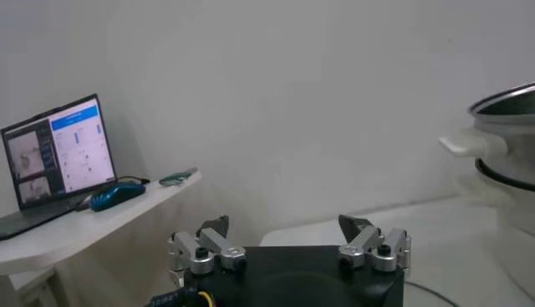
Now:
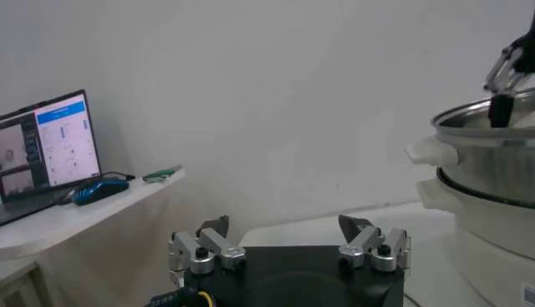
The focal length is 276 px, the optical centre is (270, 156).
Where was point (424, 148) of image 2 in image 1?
[464, 139]
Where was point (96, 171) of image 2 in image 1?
[111, 176]
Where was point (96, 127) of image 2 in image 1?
[109, 131]
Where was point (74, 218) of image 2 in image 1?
[92, 225]
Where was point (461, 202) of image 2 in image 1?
[509, 197]
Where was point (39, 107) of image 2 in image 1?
[53, 113]
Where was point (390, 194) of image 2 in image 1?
[415, 191]
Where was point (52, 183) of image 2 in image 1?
[68, 190]
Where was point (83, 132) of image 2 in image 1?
[96, 136]
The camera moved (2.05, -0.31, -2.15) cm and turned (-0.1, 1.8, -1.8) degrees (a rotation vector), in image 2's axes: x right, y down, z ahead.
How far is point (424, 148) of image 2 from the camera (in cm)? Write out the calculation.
Same point in image 1: (464, 139)
Lens distortion: small
With the camera's turn undone = (464, 139) rotated by (0.1, -1.8, 1.8) degrees = (452, 145)
Shift in x = 452 - 424 = 28 px
Pixels from centre = 452 - 270 = 182 px
Depth = (focal length × move right - pixels from centre × move ahead) / shift = (276 × 2.05 - 182 × (-2.15)) / 28 = (565.8 - (-391.3)) / 28 = 957.1 / 28 = 34.2 cm
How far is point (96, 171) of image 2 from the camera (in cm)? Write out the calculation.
Same point in image 1: (111, 176)
Lens distortion: small
With the camera's turn undone = (111, 176) rotated by (0.1, -1.8, 1.8) degrees = (99, 171)
Shift in x = 99 - 96 = 3 px, too small to triangulate
Depth ≈ 70.6 cm
